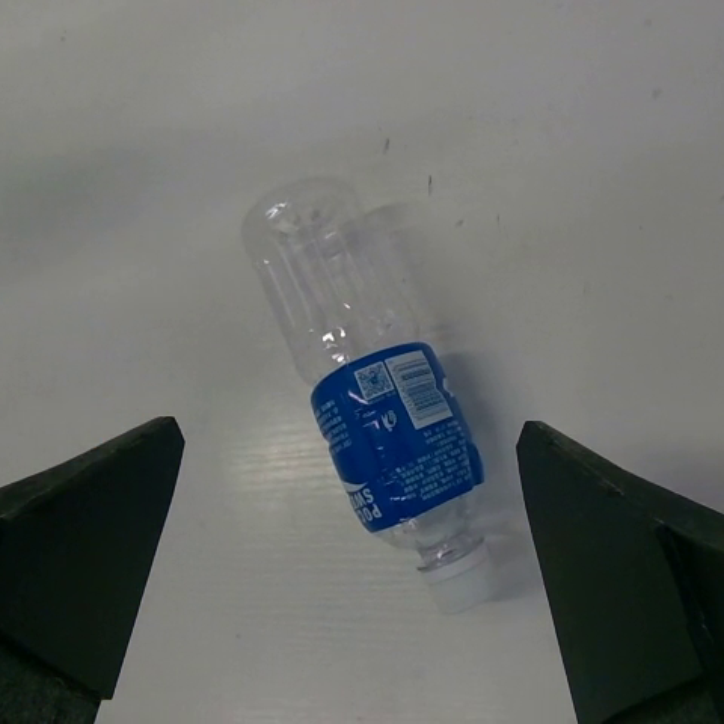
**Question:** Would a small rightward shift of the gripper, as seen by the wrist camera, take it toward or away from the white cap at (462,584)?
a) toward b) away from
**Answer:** a

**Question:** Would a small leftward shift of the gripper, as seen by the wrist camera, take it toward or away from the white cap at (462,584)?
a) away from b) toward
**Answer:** a

